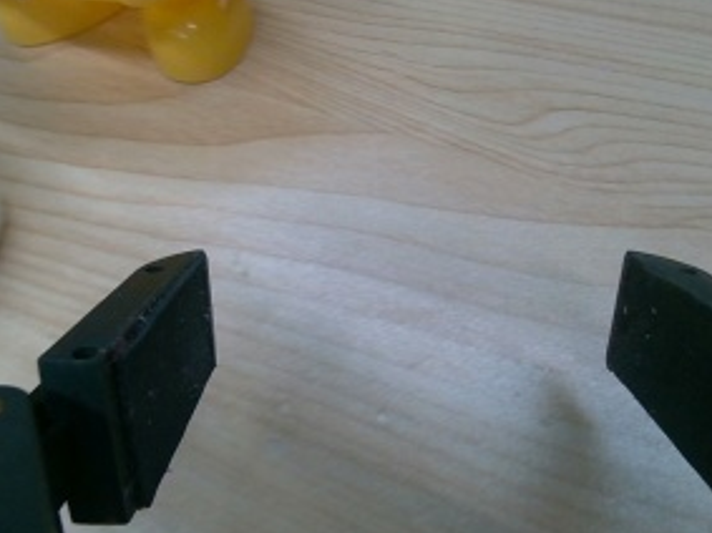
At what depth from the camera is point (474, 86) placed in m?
0.16

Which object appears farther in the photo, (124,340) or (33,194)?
(33,194)

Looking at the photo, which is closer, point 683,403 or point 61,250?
point 683,403

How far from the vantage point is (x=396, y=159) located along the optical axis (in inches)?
5.77

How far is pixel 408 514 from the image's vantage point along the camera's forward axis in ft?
0.34

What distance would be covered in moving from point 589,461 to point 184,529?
0.08m

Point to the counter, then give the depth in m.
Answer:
(537,124), 0.150 m

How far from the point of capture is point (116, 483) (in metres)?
0.07

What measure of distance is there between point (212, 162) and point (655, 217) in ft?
0.38

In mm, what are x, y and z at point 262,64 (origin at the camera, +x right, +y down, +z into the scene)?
(-29, -62, 168)

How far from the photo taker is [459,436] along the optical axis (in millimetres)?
111

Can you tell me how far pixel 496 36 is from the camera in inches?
6.63

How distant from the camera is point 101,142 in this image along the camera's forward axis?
0.512 ft

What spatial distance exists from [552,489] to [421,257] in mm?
57

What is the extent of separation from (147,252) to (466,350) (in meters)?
0.08

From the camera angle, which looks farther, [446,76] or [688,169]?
[446,76]

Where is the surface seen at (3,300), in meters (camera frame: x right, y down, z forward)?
(-0.085, 0.008, 0.132)

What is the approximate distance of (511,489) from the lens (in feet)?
0.34
